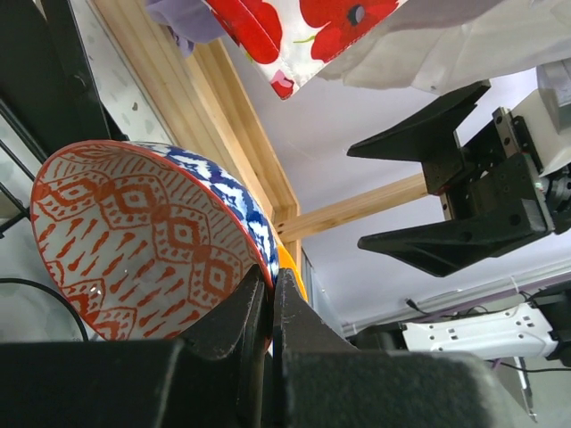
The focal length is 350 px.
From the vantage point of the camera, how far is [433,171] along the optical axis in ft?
1.066

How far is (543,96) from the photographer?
0.227 meters

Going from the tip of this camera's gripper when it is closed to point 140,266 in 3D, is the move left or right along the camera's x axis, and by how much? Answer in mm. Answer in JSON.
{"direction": "left", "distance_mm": 67}

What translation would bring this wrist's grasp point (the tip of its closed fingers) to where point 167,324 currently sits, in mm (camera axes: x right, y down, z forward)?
(-51, 27, 18)

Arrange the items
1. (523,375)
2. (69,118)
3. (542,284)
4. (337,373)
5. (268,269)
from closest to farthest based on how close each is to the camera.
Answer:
1. (337,373)
2. (268,269)
3. (69,118)
4. (523,375)
5. (542,284)

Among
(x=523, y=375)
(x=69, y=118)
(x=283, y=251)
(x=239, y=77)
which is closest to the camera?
(x=69, y=118)

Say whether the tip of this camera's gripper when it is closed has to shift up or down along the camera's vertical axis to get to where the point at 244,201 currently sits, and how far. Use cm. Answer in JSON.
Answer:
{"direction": "up", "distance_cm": 3.0}

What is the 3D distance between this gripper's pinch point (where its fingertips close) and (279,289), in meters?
0.035

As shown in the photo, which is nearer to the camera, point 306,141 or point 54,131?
point 54,131

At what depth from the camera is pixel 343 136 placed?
638 mm

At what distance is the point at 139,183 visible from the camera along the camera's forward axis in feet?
0.505

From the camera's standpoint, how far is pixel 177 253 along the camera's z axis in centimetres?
16.9

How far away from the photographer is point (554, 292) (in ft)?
1.626

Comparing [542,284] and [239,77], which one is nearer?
[239,77]

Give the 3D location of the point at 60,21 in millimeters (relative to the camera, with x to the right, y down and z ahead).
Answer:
(-99, -83, 147)

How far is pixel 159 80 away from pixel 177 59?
0.029 meters

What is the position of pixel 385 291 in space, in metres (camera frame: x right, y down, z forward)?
(0.231, 0.181, 0.848)

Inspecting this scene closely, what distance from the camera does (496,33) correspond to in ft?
0.764

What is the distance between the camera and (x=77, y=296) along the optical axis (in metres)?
0.164

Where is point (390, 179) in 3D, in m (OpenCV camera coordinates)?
(0.195, -0.073, 0.683)

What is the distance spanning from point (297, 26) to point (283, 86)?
31 millimetres

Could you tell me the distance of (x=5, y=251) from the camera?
170mm

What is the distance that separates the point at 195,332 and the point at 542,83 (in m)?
0.259

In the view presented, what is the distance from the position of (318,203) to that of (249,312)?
62.8cm

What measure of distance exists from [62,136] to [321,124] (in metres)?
0.499

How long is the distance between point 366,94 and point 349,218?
0.747 feet

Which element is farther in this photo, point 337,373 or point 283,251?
point 283,251
